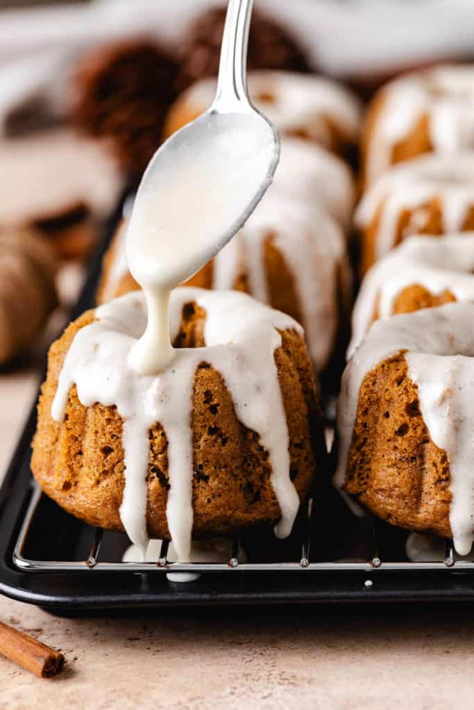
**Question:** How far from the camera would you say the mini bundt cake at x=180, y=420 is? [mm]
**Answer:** 527

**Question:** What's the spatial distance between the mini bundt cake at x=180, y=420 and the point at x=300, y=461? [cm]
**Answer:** 4.7

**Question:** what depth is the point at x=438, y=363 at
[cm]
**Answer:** 52.9

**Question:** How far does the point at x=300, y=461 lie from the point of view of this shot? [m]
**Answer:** 0.548

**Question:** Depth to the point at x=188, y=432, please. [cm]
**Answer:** 52.8

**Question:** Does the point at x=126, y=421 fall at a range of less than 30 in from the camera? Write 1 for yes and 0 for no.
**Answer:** 1

